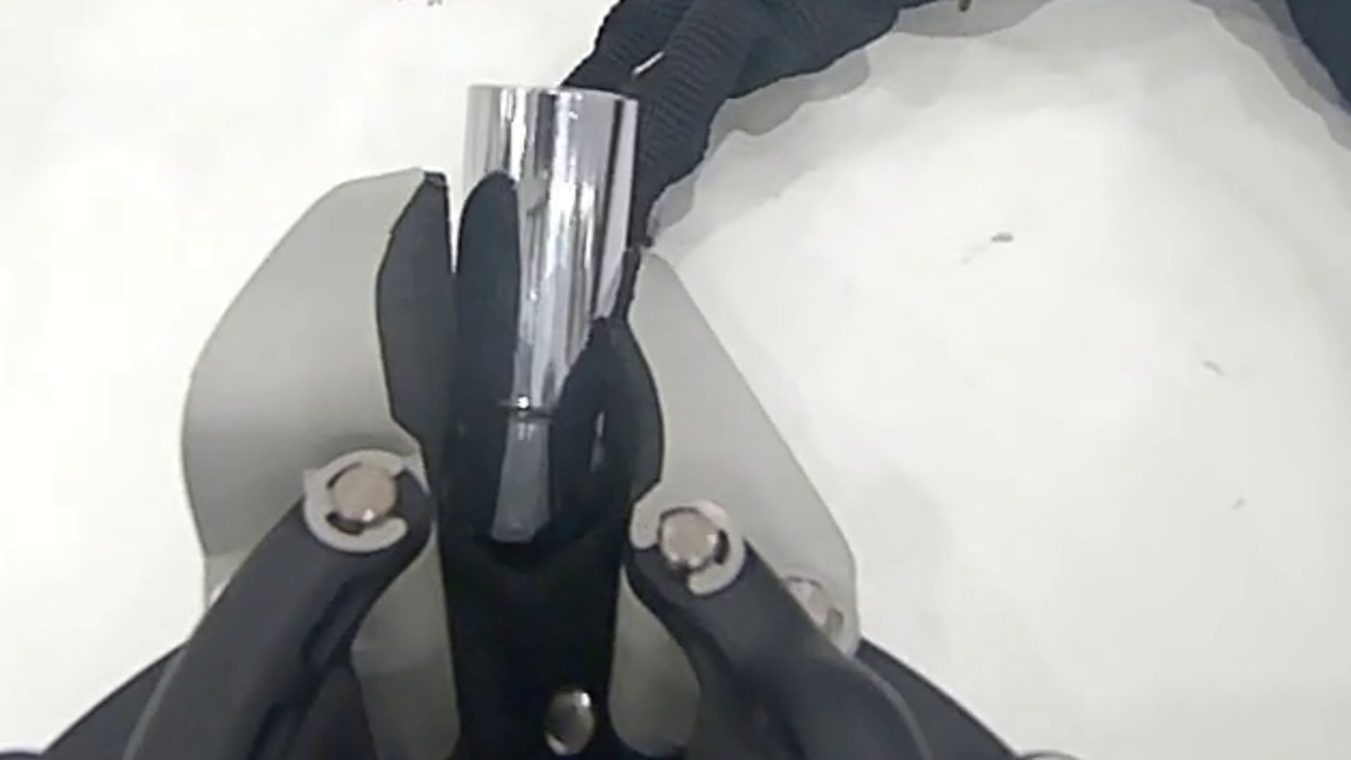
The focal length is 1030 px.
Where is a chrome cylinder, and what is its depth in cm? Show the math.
Pixel: (542, 153)
Endpoints: (521, 539), (554, 89)
Span in the image = √((554 − 521)² + (539 − 89)²) = 451 px
Actual span ≈ 5.0 cm
Distance from the camera = focal length × actual span ÷ span in the image = 1030 × 5.0 ÷ 451 = 11.4 cm
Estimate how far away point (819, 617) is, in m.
0.089
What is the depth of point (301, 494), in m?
0.094
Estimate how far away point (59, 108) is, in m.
0.162
